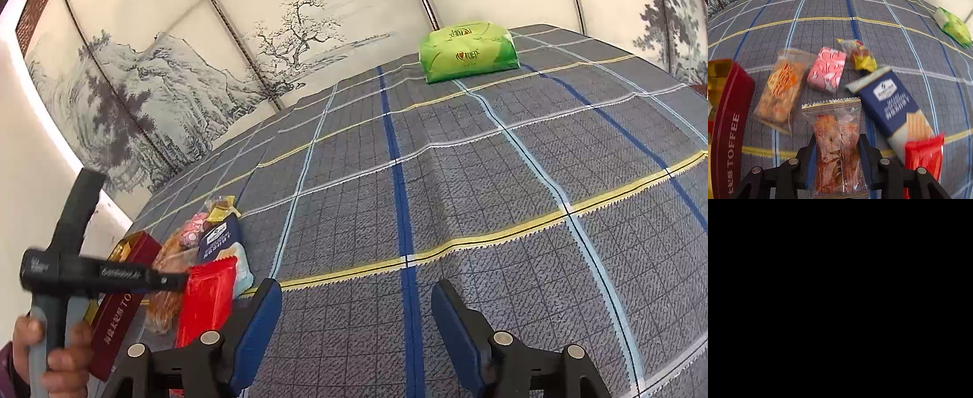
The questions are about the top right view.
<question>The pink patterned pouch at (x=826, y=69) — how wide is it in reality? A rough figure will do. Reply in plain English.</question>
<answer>My estimate is 3 cm.</answer>
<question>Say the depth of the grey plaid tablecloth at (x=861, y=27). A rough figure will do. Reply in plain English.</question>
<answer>Close to 19 cm.</answer>
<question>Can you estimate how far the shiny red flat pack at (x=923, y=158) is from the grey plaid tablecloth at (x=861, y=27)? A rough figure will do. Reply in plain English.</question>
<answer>It's about 21 cm.</answer>
